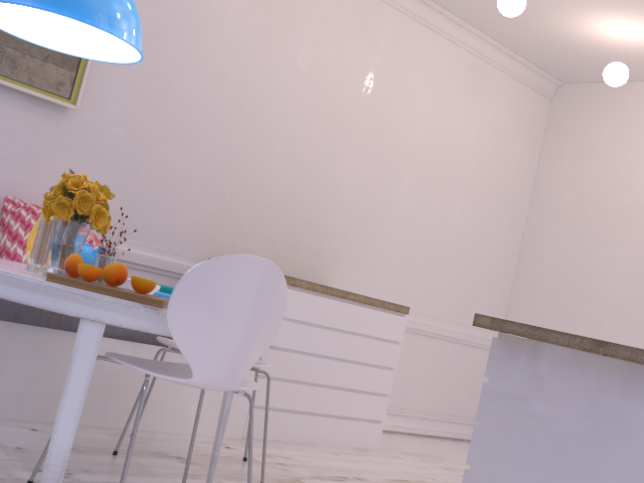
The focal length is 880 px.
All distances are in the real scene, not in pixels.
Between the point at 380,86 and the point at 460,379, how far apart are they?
2367 mm

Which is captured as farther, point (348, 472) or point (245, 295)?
point (348, 472)

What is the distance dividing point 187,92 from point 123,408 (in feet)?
5.96

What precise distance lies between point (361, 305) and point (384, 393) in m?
0.56

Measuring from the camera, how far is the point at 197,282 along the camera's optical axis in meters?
2.56

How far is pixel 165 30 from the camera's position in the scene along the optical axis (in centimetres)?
471

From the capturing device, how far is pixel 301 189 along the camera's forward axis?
5505mm

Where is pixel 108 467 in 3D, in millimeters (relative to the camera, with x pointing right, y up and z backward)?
(-769, -813, -3203)

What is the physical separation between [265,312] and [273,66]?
283 cm

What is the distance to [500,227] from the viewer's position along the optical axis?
6.93 m

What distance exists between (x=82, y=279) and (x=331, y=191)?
3.16 m

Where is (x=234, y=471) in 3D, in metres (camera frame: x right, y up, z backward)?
(-0.36, -0.94, -3.65)

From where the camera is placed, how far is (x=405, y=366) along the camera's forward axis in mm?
6352

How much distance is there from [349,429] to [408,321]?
1443 millimetres

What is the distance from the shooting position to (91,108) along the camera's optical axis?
14.7ft

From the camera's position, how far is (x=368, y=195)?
591cm

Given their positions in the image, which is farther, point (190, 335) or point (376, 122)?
point (376, 122)

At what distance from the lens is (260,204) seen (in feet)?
17.4

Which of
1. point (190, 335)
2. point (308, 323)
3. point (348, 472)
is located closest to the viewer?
point (190, 335)

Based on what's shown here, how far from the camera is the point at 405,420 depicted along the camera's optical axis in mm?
6393

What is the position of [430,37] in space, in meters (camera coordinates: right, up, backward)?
(0.77, 1.44, -6.16)

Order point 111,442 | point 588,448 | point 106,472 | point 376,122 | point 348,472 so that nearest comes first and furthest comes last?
point 588,448
point 106,472
point 111,442
point 348,472
point 376,122

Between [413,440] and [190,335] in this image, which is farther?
[413,440]
